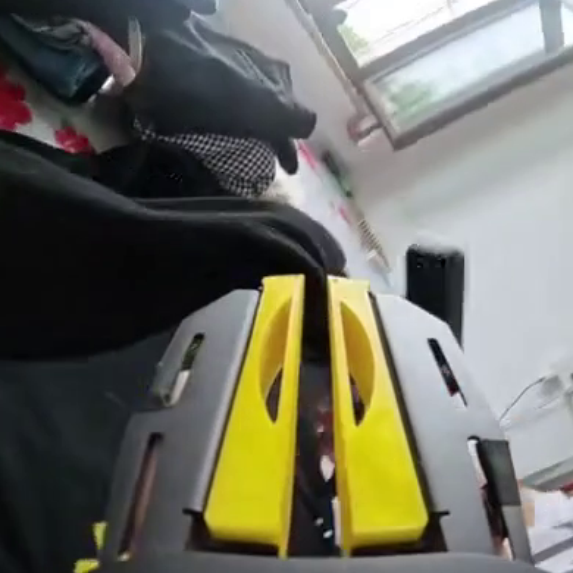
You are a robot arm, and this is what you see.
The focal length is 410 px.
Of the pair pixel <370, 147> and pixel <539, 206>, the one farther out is pixel <370, 147>.
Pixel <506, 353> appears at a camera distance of 2.1 meters.
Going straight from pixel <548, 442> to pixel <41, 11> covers 2.7 meters.
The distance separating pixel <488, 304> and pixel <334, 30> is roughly 2.0 meters.
